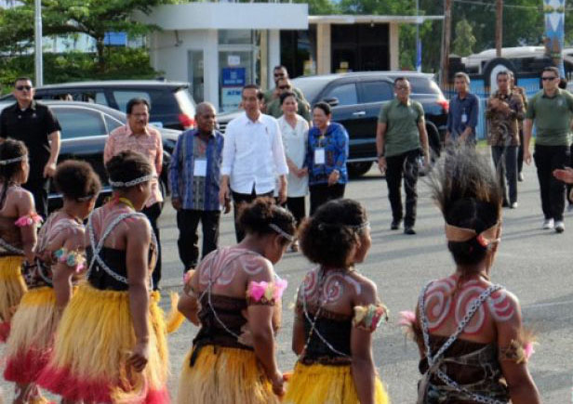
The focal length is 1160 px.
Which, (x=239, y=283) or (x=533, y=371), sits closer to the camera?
(x=239, y=283)

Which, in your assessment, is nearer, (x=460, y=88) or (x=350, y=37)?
(x=460, y=88)

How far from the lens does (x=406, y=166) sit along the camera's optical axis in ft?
46.1

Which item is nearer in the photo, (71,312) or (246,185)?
(71,312)

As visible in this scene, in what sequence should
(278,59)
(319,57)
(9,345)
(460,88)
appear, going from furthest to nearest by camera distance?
(319,57)
(278,59)
(460,88)
(9,345)

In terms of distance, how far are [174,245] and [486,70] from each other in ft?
69.4

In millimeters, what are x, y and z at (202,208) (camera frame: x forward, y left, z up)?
(10617, 771, -60)

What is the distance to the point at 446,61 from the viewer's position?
4828cm

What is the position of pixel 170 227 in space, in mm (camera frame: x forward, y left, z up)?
(15125, 1512, -328)

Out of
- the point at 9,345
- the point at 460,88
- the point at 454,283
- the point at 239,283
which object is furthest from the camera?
the point at 460,88

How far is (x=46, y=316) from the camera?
658 centimetres

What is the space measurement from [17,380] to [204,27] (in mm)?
27778

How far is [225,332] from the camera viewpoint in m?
5.09

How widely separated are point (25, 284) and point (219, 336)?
2637mm

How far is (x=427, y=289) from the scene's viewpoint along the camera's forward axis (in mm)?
4281

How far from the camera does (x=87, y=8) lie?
33.5 m

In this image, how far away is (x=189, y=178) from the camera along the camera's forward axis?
1063cm

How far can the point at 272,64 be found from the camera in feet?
119

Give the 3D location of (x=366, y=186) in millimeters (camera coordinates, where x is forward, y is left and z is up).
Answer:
(19391, -1346, 265)

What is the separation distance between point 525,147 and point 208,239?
16.9ft

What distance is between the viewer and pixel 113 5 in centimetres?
3394

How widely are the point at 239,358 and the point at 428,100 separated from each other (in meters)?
16.3

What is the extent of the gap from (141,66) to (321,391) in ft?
103
